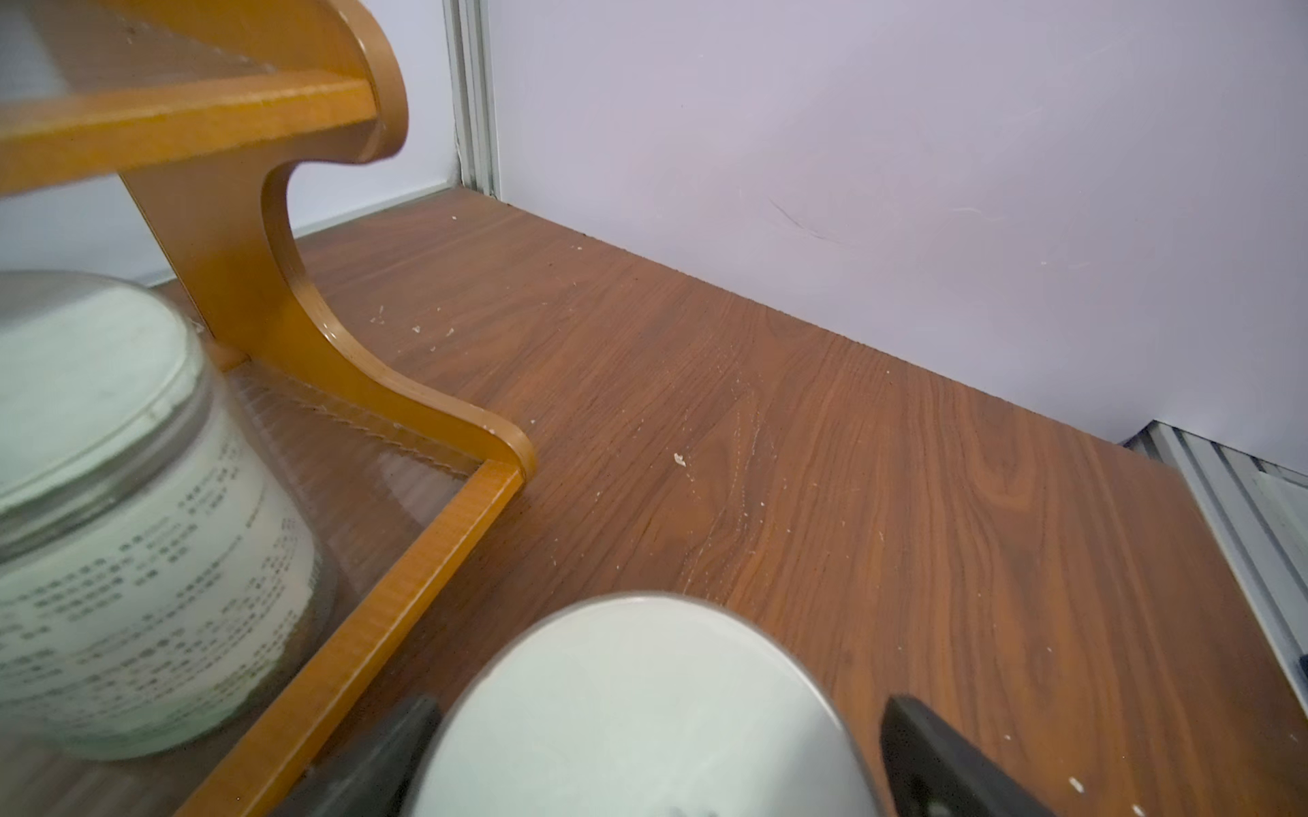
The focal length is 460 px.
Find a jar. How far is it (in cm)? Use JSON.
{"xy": [170, 583], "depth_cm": 10.7}
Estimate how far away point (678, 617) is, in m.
0.10
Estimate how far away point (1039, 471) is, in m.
0.32
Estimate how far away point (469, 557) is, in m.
0.21
